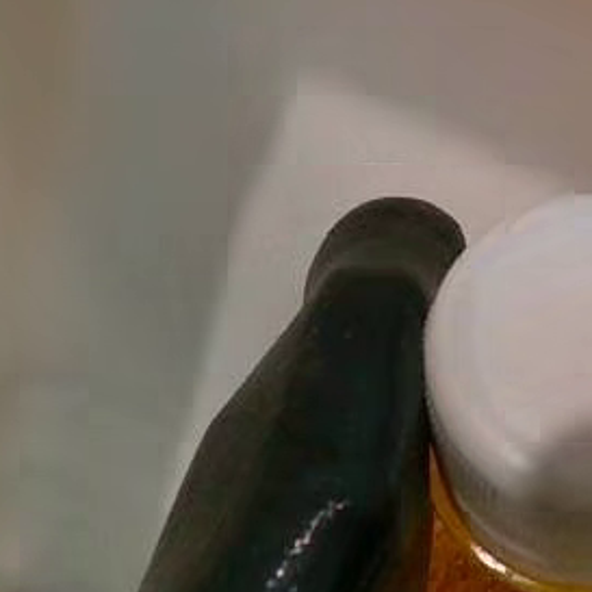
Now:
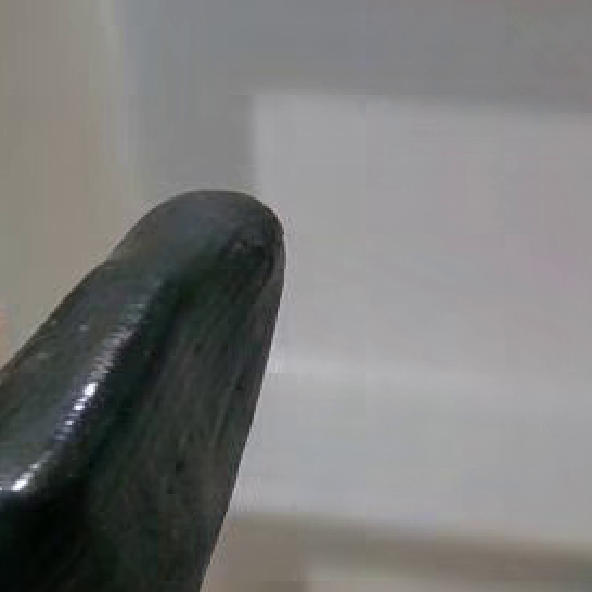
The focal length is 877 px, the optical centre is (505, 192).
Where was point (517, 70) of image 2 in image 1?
out of view
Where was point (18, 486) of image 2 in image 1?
on the gripper
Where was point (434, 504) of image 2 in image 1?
out of view
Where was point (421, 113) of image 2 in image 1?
out of view
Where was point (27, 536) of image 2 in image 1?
on the gripper
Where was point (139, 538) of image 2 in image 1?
on the gripper
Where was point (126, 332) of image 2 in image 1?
on the gripper
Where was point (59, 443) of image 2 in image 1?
on the gripper
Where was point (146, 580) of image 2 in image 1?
on the gripper
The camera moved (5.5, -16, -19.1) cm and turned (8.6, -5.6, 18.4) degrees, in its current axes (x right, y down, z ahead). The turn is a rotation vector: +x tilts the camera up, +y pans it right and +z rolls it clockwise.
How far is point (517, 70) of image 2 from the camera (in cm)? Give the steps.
In image 1: out of view, so can't triangulate
Estimated depth ~ 26.6 cm
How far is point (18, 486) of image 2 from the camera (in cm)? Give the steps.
In image 1: it moves with the camera, so can't triangulate
Estimated depth ~ 5.7 cm
